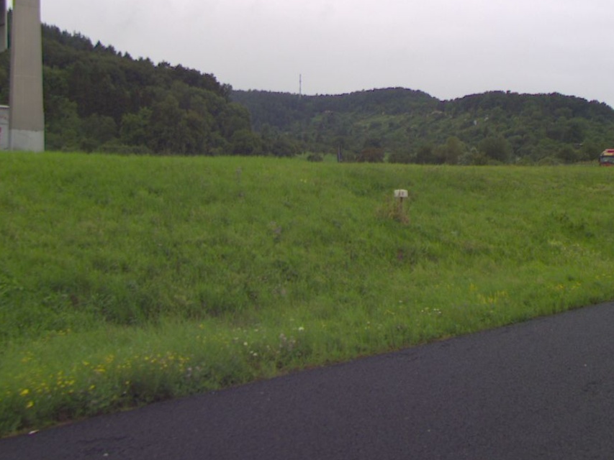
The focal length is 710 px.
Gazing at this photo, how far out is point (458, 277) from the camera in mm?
11889

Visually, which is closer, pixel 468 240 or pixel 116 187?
pixel 116 187

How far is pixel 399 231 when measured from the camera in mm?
14096

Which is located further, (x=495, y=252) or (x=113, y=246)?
(x=495, y=252)

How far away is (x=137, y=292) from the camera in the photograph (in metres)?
8.83

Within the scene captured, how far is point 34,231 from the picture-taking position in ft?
32.7

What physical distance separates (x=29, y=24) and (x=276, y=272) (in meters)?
16.0

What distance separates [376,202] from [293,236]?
498cm

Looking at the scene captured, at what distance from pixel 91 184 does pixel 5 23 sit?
1530 cm

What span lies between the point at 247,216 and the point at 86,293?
16.1ft

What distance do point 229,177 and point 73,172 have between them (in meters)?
3.61

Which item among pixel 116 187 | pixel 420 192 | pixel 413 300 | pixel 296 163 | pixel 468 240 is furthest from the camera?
pixel 296 163

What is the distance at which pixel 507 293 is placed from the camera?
9.96 metres

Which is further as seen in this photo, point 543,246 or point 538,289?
point 543,246

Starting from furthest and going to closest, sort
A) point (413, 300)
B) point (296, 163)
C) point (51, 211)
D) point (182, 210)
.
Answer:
point (296, 163) → point (182, 210) → point (51, 211) → point (413, 300)

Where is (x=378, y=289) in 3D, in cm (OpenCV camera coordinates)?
(104, 83, 1067)

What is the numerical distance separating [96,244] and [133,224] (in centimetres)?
119

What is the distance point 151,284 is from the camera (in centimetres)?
920

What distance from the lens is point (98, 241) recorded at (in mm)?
10078

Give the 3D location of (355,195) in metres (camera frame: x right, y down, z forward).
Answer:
(1.09, -0.79, 16.64)

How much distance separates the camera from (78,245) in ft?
32.3

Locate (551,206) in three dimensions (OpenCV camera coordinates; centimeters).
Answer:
(690, -66, 2081)

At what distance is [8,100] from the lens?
2187 cm
